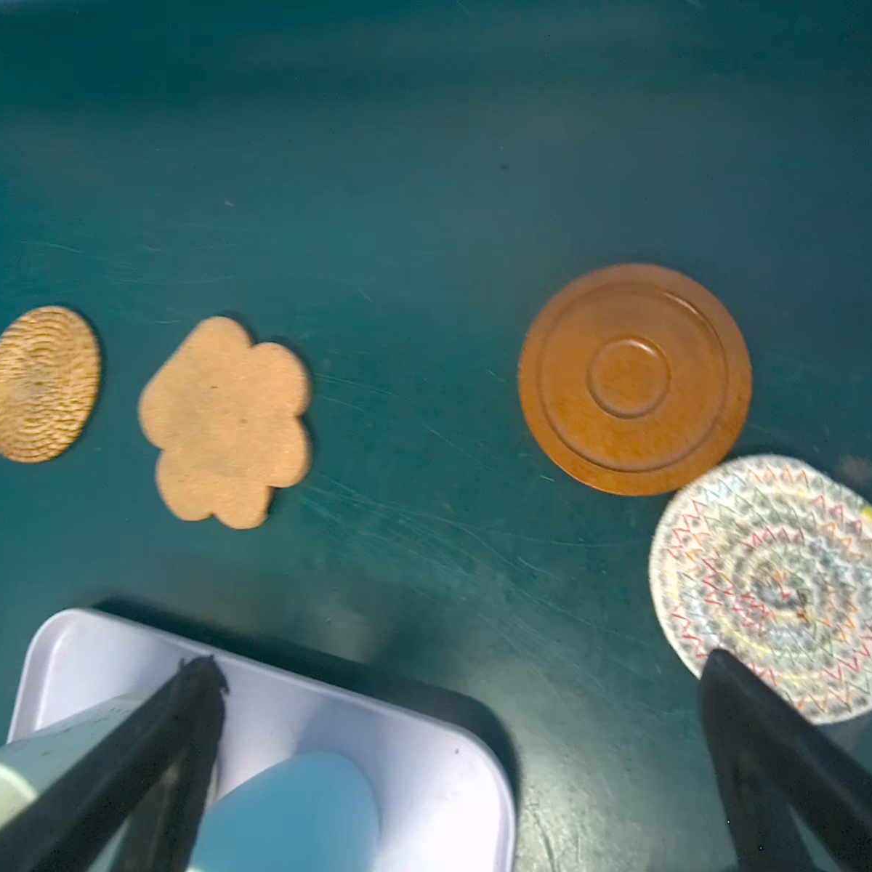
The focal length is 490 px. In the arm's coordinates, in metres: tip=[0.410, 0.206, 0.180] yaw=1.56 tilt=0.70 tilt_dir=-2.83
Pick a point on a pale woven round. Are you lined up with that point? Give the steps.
Pale woven round: pixel (782, 579)
Going straight down, the gripper lands at: (527, 570)
Error right in the image ≈ 0.113 m
Error up in the image ≈ -0.001 m
Image right, in the arm's axes = (cos(yaw), sin(yaw)) = (cos(1.56), sin(1.56)) = (0.011, 1.000)
Image up, in the arm's axes = (-sin(yaw), cos(yaw)) = (-1.000, 0.011)
Move = error right × image right + error up × image up = 0.113 × (0.011, 1.000) + (-0.001) × (-1.000, 0.011) = (0.002, 0.113) m
Target = tip + move = (0.410, 0.206) + (0.002, 0.113) = (0.412, 0.319) m
Distance to move = √(0.002² + 0.113²) = 0.113 m
Lined up (within 0.02 m)? 0.113 ≥ 0.02, so no
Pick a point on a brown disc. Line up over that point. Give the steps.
Brown disc: pixel (636, 361)
Going straight down, the gripper lands at: (527, 570)
Error right in the image ≈ 0.059 m
Error up in the image ≈ 0.098 m
Image right, in the arm's axes = (cos(yaw), sin(yaw)) = (cos(1.56), sin(1.56)) = (0.011, 1.000)
Image up, in the arm's axes = (-sin(yaw), cos(yaw)) = (-1.000, 0.011)
Move = error right × image right + error up × image up = 0.059 × (0.011, 1.000) + 0.098 × (-1.000, 0.011) = (-0.097, 0.060) m
Target = tip + move = (0.410, 0.206) + (-0.097, 0.060) = (0.313, 0.266) m
Distance to move = √((-0.097)² + 0.060²) = 0.114 m
Lined up already (within 0.02 m)? 0.114 ≥ 0.02, so no
